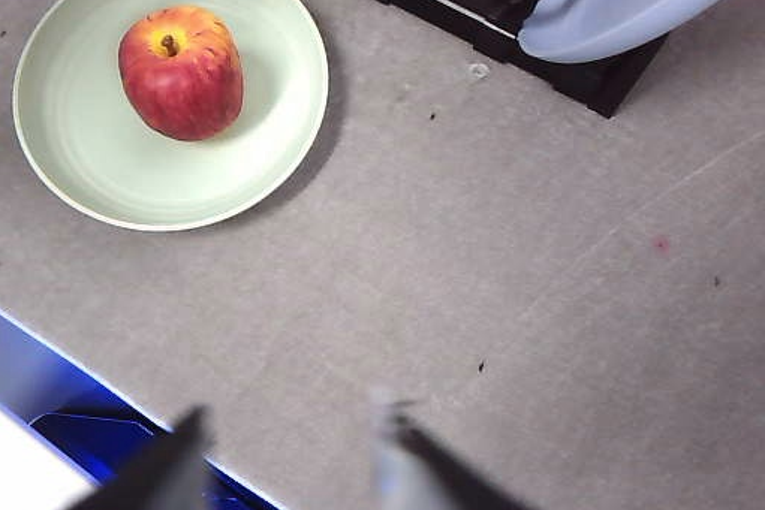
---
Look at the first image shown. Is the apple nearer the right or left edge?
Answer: left
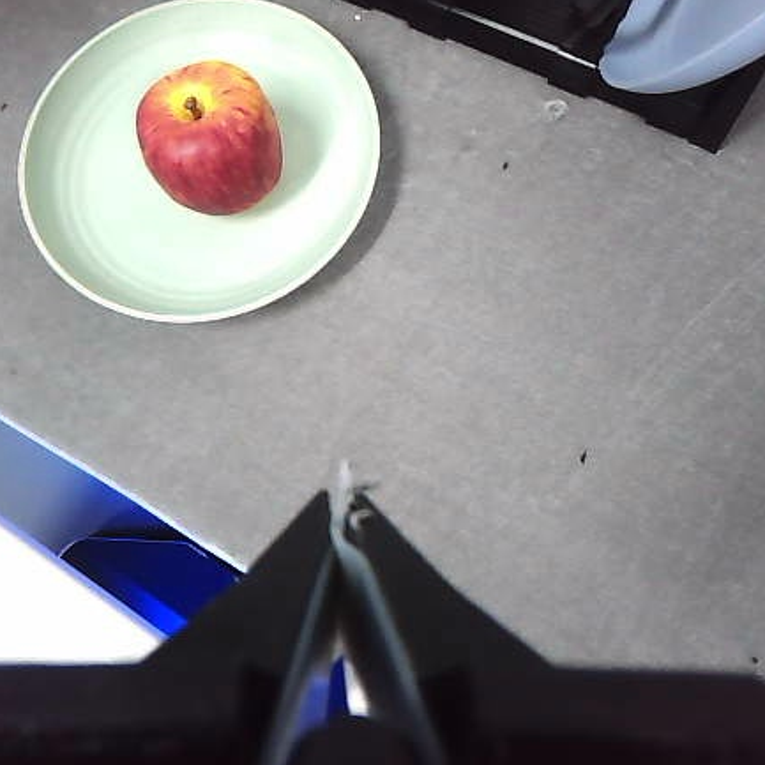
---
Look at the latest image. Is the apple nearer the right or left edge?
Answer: left
